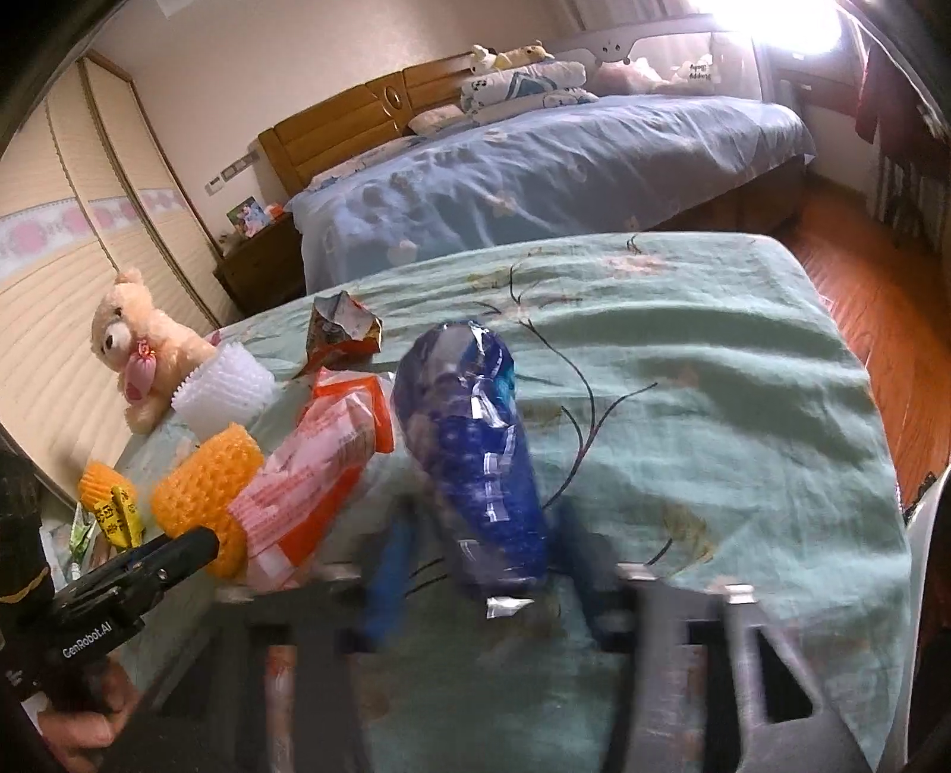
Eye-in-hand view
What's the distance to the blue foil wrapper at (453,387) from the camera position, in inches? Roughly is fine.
Maybe 5 inches.
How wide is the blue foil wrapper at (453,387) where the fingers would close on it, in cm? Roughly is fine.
3 centimetres
